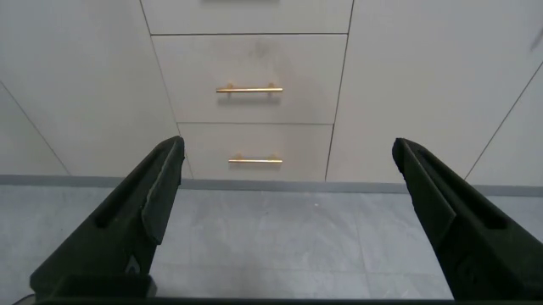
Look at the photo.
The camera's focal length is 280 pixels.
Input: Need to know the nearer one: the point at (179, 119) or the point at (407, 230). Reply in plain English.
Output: Of the point at (407, 230) and the point at (179, 119), the one nearer the lens is the point at (179, 119).
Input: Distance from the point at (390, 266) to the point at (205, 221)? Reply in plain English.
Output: Measured point to point, the point at (205, 221) and the point at (390, 266) are 54.7 centimeters apart.
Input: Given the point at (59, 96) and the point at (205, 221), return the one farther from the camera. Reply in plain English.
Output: As for the point at (59, 96) and the point at (205, 221), the farther away is the point at (205, 221).
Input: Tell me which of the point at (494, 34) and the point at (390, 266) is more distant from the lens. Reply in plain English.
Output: In this photo, of the point at (494, 34) and the point at (390, 266), the more distant one is the point at (390, 266).
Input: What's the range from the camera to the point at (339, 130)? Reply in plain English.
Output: As far as I can tell, the point at (339, 130) is 69.9 centimeters from the camera.
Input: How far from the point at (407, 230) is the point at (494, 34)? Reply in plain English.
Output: A straight line from the point at (494, 34) to the point at (407, 230) would be 54.4 centimeters long.
